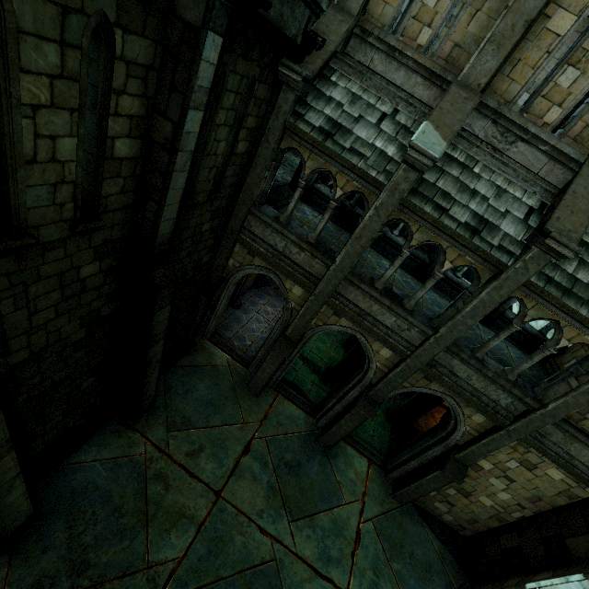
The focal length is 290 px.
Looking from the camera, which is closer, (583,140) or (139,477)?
(583,140)

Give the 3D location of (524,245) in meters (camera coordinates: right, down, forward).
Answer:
(5.05, -1.08, 6.48)

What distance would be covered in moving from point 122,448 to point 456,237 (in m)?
9.92

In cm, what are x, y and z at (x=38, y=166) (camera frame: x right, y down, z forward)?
(-290, -145, 334)

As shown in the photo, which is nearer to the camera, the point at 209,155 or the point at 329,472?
the point at 209,155

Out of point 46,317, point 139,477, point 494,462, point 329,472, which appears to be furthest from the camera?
point 329,472

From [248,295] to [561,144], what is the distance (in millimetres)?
12425

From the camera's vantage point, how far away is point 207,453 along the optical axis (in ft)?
28.7

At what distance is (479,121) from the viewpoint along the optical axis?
6.66m

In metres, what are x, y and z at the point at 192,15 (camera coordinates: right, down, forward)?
(-1.20, -3.29, 3.47)

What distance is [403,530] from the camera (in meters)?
9.80

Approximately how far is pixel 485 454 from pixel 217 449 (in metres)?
7.91

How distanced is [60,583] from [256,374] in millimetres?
6293

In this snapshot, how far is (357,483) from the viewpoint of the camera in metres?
10.3

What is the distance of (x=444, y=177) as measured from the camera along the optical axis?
6656 mm

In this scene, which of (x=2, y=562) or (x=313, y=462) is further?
(x=313, y=462)

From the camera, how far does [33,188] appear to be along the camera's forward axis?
11.3 ft

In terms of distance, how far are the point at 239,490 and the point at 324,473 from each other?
9.96 feet

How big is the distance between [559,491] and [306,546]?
288 inches

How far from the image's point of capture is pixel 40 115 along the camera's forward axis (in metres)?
3.05

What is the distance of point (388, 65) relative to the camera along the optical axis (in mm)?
6828

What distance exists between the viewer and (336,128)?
6.79 m

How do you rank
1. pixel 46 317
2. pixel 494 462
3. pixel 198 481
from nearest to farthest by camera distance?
pixel 46 317 < pixel 198 481 < pixel 494 462
